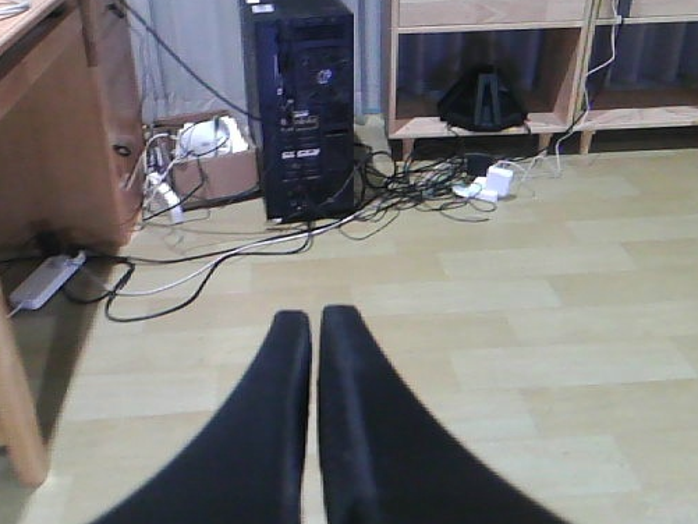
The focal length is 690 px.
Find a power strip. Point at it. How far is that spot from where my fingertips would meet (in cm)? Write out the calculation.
Where the fingertips would meet: pixel (320, 358), depth: about 12.0 cm
Power strip: pixel (32, 293), depth: about 165.0 cm
Forward = object depth - fingertip depth = 165.0 - 12.0 = 153.0 cm
Right of the fingertips: about -68.4 cm
Down from the fingertips: about 22.3 cm
Straight-line distance = sqrt(forward^2 + right^2 + down^2) = sqrt(153.0^2 + (-68.4)^2 + 22.3^2) = 169.1 cm
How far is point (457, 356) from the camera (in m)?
1.460
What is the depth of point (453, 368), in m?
1.430
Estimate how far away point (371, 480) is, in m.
0.069
